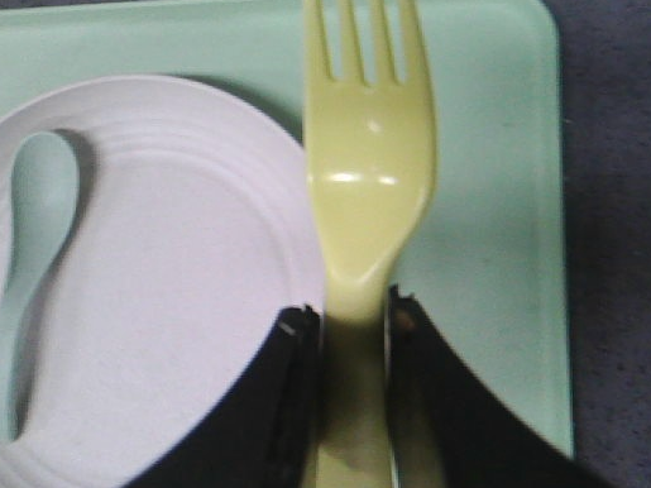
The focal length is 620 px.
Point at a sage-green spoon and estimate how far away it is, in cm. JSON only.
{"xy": [44, 196], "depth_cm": 32.1}
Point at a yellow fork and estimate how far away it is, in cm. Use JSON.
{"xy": [371, 133], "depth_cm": 11.4}
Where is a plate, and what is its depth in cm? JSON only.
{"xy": [194, 244], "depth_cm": 31.0}
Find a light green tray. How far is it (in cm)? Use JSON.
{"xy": [483, 263], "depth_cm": 29.2}
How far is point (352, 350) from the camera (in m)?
0.110
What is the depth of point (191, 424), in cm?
29.6
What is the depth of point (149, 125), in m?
0.321
